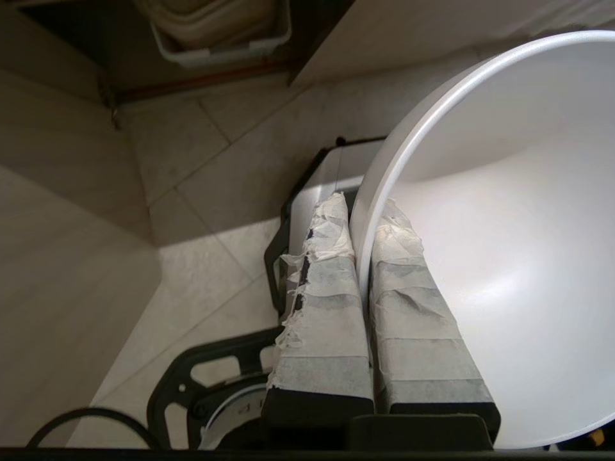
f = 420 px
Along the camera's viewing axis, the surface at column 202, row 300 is 115.2 cm out.
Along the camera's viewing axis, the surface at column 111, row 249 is 72.1 cm out.
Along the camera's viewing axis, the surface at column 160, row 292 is 112.6 cm out.
